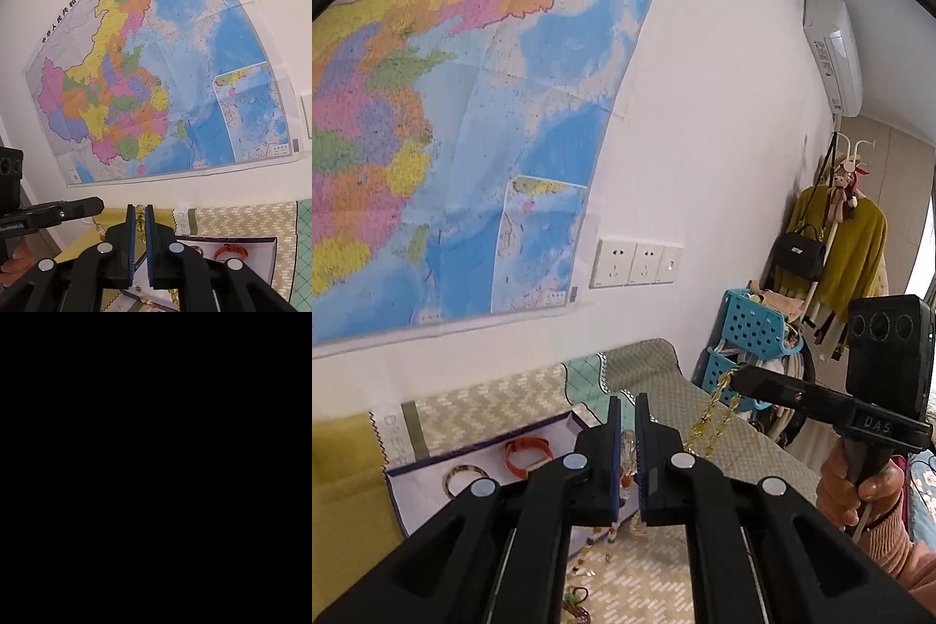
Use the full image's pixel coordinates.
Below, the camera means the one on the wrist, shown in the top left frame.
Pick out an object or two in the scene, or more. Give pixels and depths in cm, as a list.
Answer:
- glossy paper map (152,81): 43.0 cm
- woven chevron mat (229,220): 43.6 cm

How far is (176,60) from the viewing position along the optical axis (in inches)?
14.96

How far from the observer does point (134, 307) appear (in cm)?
29.4

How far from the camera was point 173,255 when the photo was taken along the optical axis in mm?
75

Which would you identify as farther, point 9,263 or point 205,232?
point 205,232

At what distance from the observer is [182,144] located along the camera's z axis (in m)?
0.462

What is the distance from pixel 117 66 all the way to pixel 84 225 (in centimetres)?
87.7

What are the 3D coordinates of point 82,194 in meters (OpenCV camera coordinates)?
(-0.346, 0.181, 0.832)

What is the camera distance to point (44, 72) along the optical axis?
2.082 feet

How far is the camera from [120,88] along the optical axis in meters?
0.484

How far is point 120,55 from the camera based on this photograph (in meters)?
0.441

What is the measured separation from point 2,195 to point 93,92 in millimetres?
444

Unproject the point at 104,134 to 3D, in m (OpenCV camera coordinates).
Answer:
(-0.165, -0.071, 0.588)

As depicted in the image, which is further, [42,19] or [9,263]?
[42,19]

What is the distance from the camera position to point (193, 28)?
330 mm

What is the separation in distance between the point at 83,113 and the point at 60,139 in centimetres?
24.1

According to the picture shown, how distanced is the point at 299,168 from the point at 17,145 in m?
1.565

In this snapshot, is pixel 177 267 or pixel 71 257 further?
pixel 71 257
